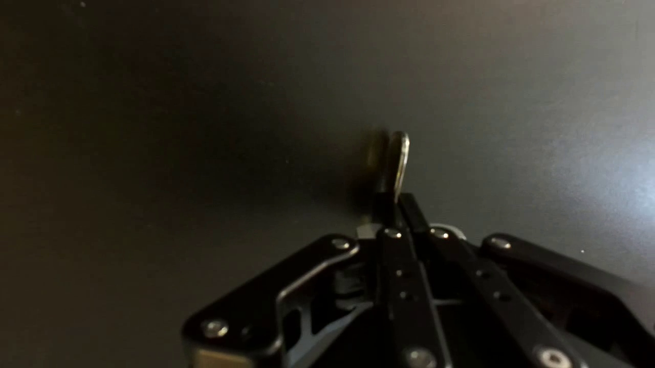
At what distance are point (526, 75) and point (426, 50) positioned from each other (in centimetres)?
6.3

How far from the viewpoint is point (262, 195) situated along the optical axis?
6.55 inches

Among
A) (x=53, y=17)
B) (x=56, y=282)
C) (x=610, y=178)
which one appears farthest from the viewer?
(x=610, y=178)

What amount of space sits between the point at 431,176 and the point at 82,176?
0.15 m

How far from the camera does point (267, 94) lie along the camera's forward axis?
155mm

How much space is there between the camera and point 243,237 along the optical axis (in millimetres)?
169

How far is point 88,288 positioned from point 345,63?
14.1 cm

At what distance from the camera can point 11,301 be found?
0.469ft

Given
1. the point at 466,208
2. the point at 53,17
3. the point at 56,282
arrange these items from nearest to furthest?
the point at 53,17 → the point at 56,282 → the point at 466,208

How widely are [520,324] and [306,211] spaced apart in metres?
0.11

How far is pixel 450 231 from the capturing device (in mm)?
131

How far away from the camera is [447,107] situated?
0.19 metres

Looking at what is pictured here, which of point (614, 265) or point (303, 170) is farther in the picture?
point (614, 265)

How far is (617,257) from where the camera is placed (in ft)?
0.87

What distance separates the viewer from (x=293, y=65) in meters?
0.16

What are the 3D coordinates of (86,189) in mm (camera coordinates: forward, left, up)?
(142, 92, -2)

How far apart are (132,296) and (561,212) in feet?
0.79

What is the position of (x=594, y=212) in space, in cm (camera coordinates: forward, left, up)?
(24.4, -17.2, -1.8)

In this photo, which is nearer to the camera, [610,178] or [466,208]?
[466,208]

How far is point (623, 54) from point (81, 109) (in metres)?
0.27

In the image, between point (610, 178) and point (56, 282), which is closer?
point (56, 282)

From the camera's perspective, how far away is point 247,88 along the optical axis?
0.499 ft

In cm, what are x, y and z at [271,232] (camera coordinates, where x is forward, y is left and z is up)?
(17.2, 2.7, -2.2)
